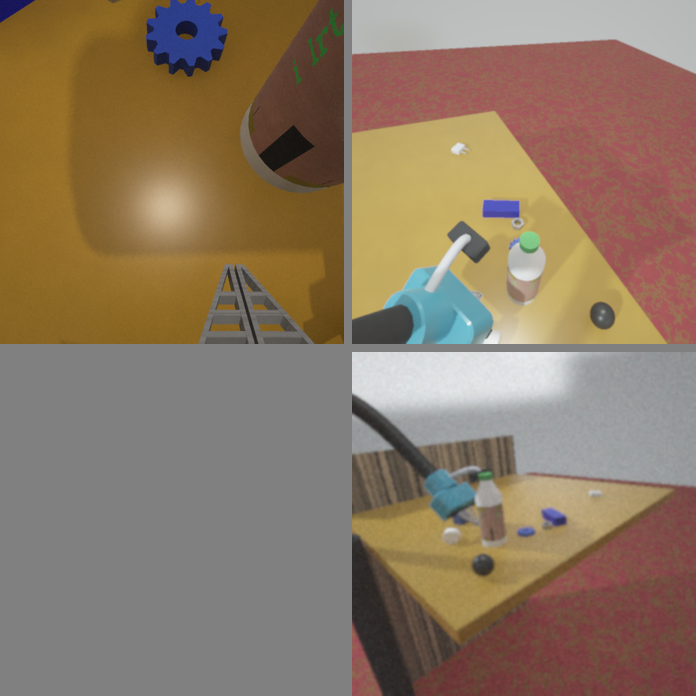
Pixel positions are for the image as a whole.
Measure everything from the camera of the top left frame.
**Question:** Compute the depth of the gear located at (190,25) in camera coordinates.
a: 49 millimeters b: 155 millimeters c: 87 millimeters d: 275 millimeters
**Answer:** b

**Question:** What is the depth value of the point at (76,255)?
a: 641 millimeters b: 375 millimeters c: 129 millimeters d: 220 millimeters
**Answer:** c

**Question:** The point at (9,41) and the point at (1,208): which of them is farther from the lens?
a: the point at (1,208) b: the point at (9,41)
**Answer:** b

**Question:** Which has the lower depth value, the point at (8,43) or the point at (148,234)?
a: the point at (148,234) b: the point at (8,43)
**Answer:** a

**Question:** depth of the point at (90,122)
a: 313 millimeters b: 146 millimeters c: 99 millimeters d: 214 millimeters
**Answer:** b

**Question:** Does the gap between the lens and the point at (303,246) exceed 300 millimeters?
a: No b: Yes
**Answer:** a

